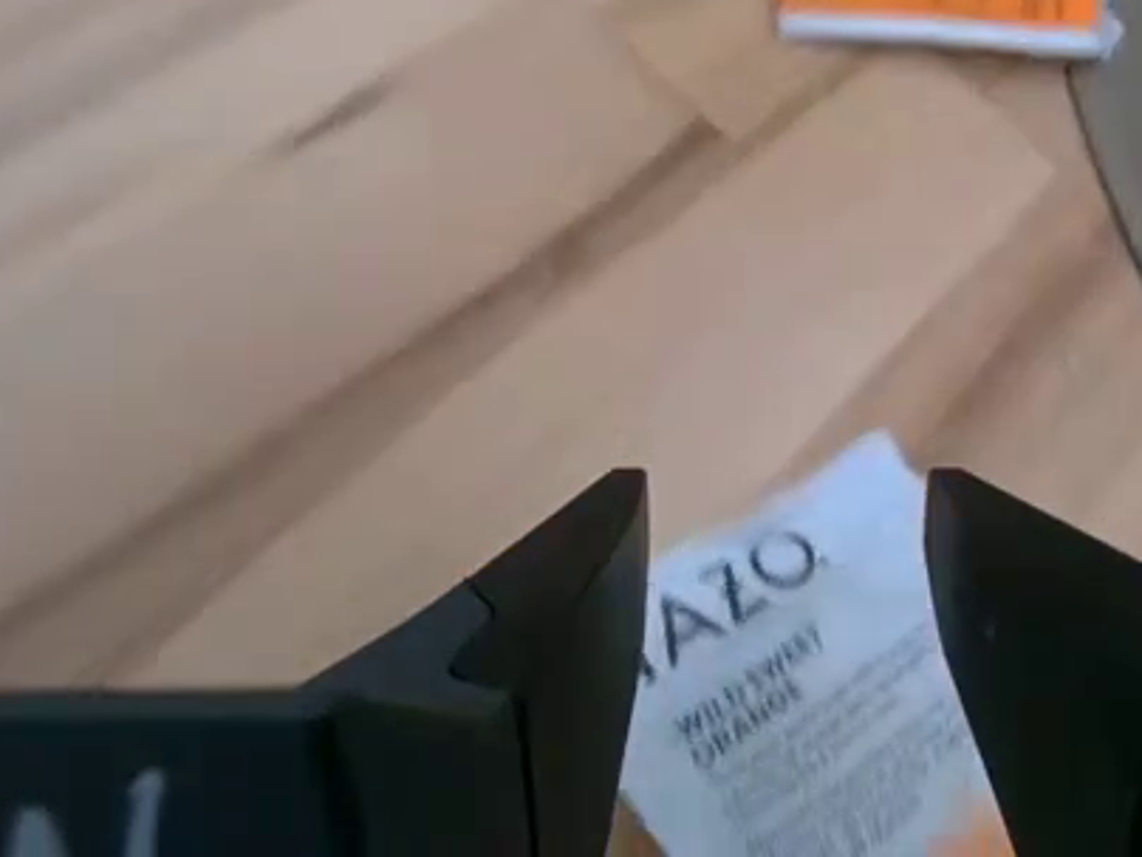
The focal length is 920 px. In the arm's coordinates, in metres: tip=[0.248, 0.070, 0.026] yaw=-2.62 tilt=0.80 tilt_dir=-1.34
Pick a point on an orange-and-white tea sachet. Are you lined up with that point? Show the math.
Orange-and-white tea sachet: at (818, 705)
Going straight down, the gripper lands at: (716, 564)
Gap right in the picture ≈ 0.016 m
Gap up in the picture ≈ -0.020 m
Picture right, in the arm's axes = (cos(yaw), sin(yaw)) = (cos(-2.62), sin(-2.62)) = (-0.867, -0.498)
Picture up, in the arm's axes = (-sin(yaw), cos(yaw)) = (0.498, -0.867)
Move = gap right × picture right + gap up × picture up = 0.016 × (-0.867, -0.498) + (-0.020) × (0.498, -0.867) = (-0.024, 0.009) m
New position = tip + move = (0.248, 0.070) + (-0.024, 0.009) = (0.224, 0.079) m
Length of the move = √((-0.024)² + 0.009²) = 0.026 m
Lined up (within 0.02 m)? 0.026 ≥ 0.02, so no
